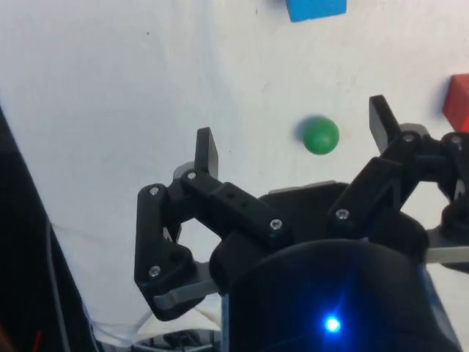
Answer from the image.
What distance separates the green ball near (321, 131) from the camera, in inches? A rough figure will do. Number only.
20
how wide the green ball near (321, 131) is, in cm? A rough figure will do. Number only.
4
